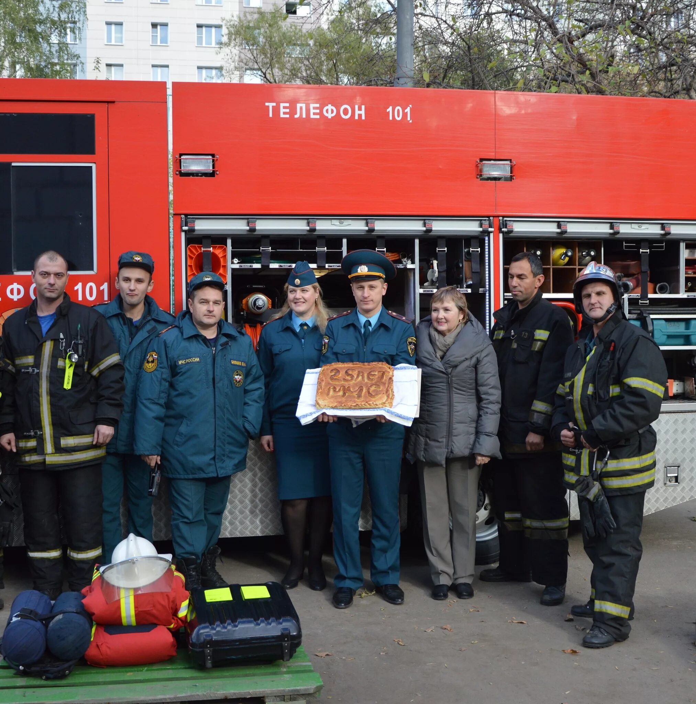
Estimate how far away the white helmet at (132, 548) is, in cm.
345.1
